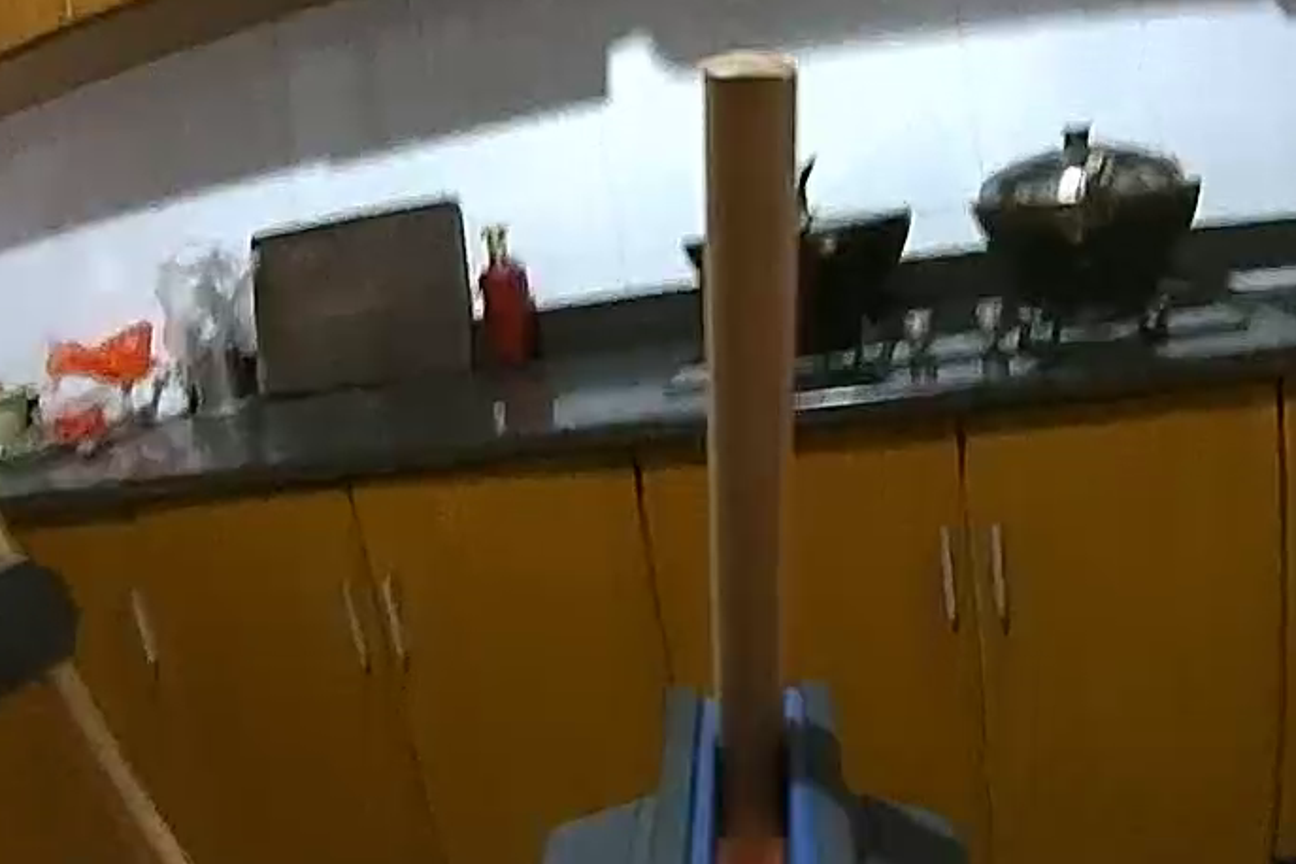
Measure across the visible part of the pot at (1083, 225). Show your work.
Actual span ≈ 27.2 cm
Edges: (983, 188), (1173, 261)
Span in pixels = √((1173 - 983)² + (261 - 188)²) = 204 px
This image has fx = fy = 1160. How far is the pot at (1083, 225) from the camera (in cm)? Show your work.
Depth = focal length · actual span / span in pixels = 1160 · 27.2 / 204 = 154.7 cm
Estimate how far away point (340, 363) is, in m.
1.918
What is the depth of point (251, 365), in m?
1.970
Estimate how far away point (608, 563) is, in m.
1.379
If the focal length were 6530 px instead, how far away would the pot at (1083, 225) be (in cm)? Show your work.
Depth = focal length · actual span / span in pixels = 6530 · 27.2 / 204 = 870.7 cm
